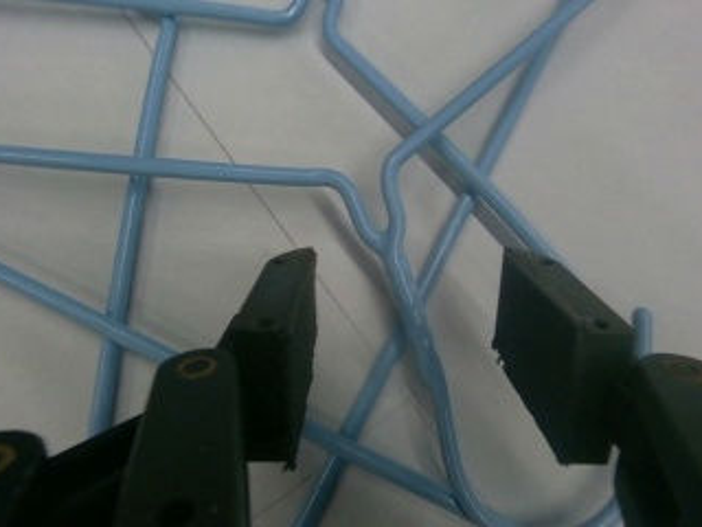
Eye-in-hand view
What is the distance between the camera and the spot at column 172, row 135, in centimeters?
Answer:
~13.4 centimeters
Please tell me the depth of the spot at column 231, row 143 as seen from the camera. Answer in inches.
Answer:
~5.3 inches
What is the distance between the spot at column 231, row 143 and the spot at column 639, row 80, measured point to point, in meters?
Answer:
~0.121 meters
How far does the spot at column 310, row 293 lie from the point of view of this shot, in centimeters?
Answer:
~9.4 centimeters
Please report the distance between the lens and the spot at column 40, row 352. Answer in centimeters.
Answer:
~12.4 centimeters
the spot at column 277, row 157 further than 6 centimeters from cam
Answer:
Yes
